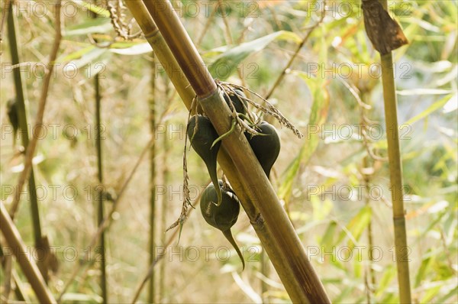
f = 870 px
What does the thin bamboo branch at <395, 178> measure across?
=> approximately 1.6 centimetres
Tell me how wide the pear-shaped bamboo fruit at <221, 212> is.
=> approximately 4.4 centimetres
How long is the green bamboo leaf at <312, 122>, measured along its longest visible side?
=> approximately 27.0 centimetres
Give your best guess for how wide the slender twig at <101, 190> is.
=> approximately 1.0 centimetres
